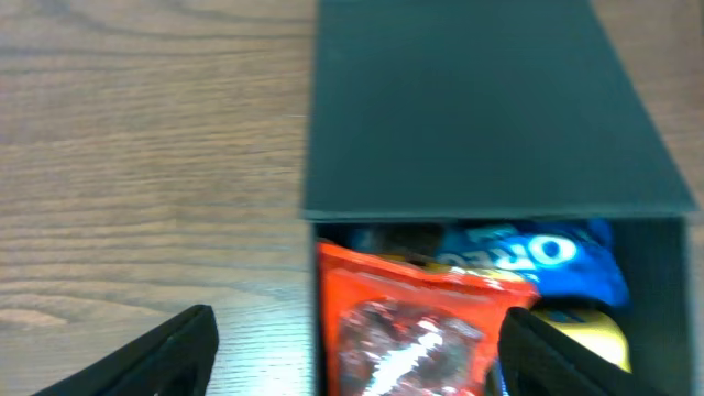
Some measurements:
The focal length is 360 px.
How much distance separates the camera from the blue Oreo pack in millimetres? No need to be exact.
219 mm
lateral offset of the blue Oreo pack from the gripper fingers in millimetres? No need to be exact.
124 mm to the right
